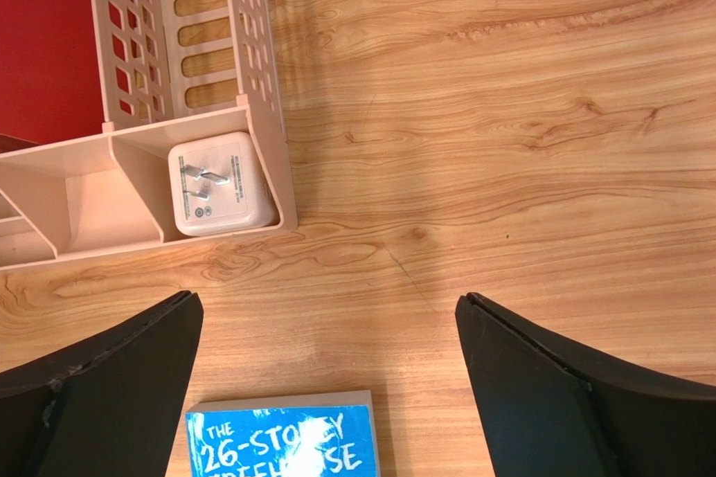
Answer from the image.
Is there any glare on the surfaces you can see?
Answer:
Yes, shiny reflections wash out part of the lettering on the book cover.
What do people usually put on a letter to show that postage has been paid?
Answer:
A stamp
whats the distance gripper tips -> the blue book seen at (x=285, y=457)
Measure in mm. A rough figure will do. Answer in JSON.
Answer:
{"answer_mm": 190}
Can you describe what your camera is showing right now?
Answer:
Your two dark gripper fingers are over a wood-grain surface, with a blue book between them at the bottom and a pale pink organizer holding a white plug-in charger at the upper left.
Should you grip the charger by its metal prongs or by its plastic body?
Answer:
Body
